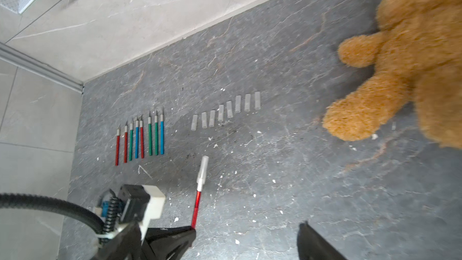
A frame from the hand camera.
How far off is the teddy bear seen at (422, 66) from the hand's fingertips?
Answer: 36 centimeters.
